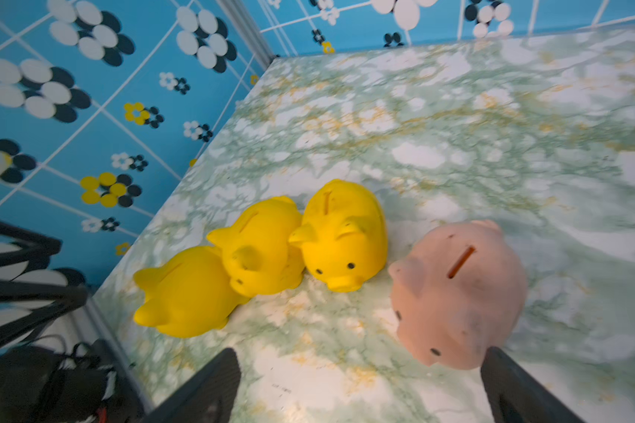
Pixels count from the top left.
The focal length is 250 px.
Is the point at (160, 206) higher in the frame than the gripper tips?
yes

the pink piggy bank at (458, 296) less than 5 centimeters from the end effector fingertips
no

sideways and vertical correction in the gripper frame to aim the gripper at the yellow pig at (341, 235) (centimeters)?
left by 1.4 and down by 3.3

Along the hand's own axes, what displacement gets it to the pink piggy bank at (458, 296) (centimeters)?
right by 7.2, down by 3.6 and forward by 7.3

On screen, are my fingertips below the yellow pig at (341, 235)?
yes

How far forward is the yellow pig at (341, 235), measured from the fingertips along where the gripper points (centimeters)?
14.7

